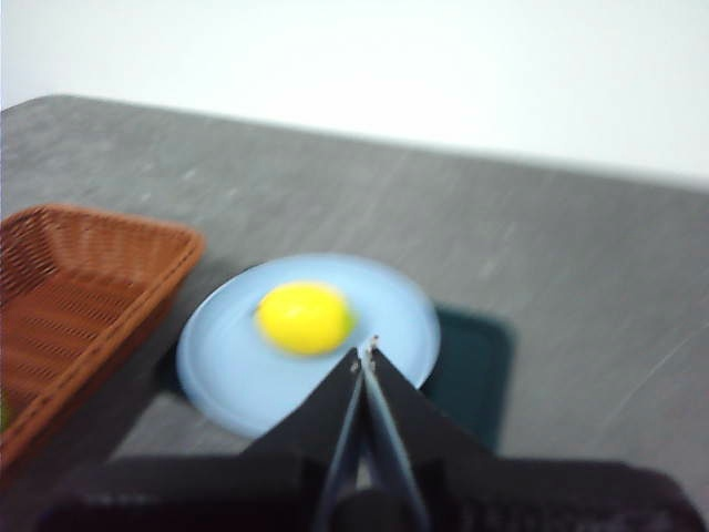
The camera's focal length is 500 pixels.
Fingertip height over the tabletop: 212 mm
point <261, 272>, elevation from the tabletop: 30 mm
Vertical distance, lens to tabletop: 310 mm
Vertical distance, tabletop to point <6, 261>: 42 mm
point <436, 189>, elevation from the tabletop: 0 mm
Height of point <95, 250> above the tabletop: 35 mm
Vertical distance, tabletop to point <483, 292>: 0 mm
